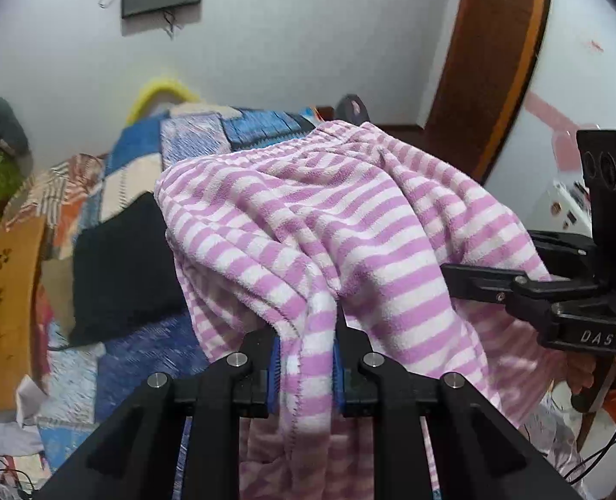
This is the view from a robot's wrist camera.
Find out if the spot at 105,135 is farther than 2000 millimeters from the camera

no

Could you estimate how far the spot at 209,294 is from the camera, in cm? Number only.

12.1

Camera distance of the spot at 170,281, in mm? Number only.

319

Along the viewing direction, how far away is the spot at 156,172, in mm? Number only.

500

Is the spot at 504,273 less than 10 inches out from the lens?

yes

